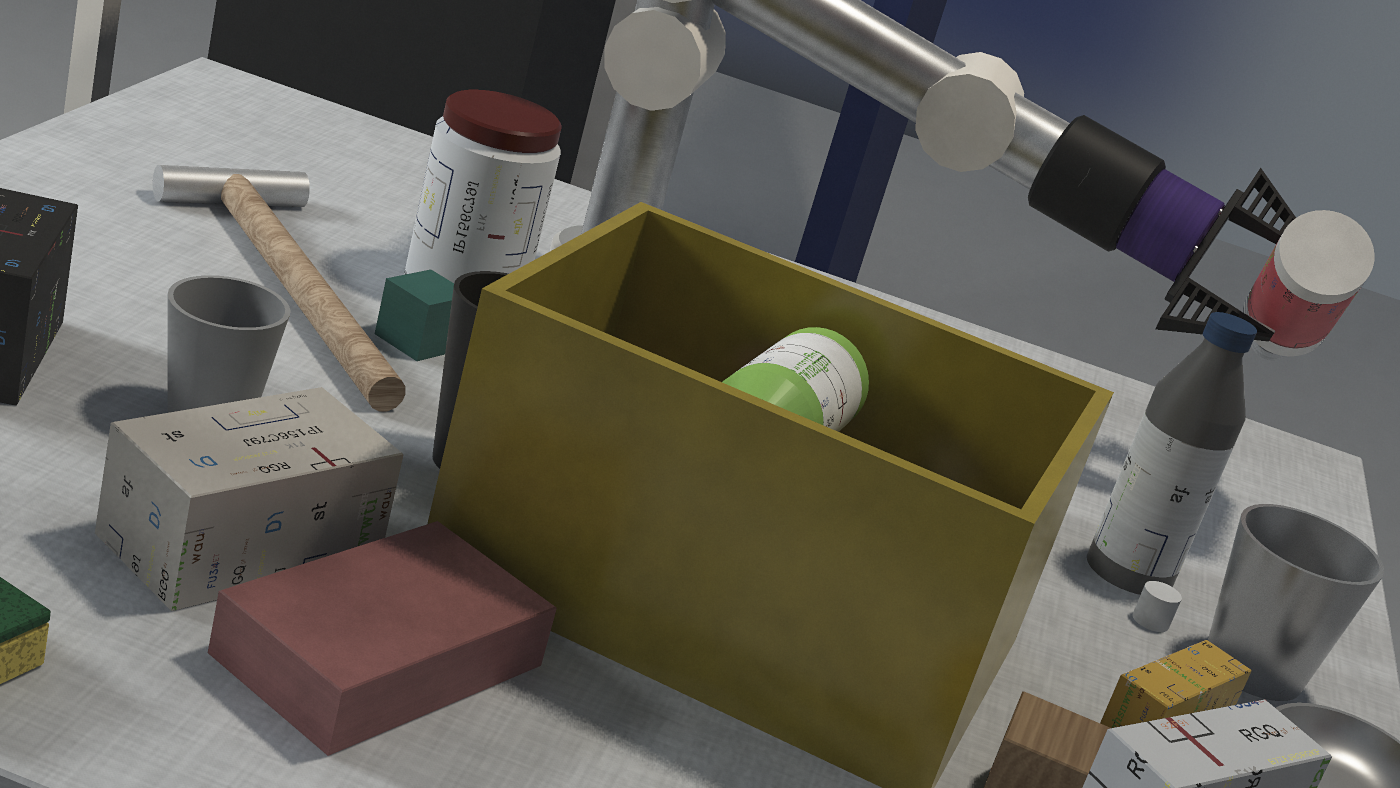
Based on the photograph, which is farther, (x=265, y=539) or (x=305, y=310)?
(x=305, y=310)

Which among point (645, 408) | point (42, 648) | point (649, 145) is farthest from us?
point (649, 145)

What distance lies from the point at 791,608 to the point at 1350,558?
41.1cm

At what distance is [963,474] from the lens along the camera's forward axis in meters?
1.10

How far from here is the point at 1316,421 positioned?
14.168 feet

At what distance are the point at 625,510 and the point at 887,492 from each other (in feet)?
0.47

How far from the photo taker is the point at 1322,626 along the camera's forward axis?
112.0cm

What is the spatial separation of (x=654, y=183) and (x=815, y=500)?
20.00 inches

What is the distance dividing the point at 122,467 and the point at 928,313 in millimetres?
799

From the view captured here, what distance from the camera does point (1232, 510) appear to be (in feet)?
4.55

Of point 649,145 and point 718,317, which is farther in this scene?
point 649,145

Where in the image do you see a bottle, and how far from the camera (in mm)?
[1309, 282], 1241 mm

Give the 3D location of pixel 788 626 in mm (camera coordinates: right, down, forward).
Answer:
(45, 117, 958)

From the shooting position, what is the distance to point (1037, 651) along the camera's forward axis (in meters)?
1.13

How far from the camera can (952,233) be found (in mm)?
4836

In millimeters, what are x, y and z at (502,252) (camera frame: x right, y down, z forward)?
(-137, -98, 1322)

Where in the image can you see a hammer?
(287,262)

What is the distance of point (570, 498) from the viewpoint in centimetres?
98.3

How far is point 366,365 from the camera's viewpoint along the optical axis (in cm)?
118.3
